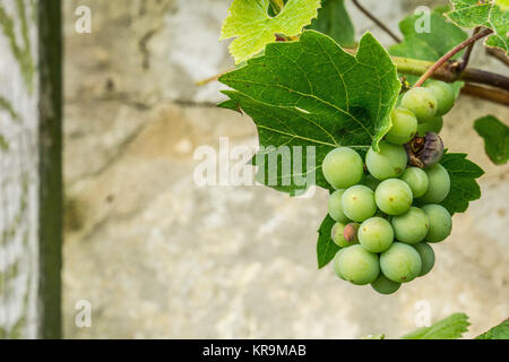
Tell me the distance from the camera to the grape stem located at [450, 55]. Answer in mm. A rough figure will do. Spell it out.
Three hundred four millimetres.
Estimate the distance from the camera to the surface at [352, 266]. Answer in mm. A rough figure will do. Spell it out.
Two hundred eighty-three millimetres.
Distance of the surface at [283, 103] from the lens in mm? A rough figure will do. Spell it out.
Two hundred ninety-one millimetres.
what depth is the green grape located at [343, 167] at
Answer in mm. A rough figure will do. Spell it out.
Two hundred seventy-nine millimetres.
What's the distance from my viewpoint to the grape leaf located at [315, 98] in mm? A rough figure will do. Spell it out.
Two hundred ninety-one millimetres.
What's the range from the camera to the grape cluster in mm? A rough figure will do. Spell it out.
Two hundred seventy-two millimetres.
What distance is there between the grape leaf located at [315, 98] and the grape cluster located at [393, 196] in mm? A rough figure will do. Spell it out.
Forty-six millimetres.
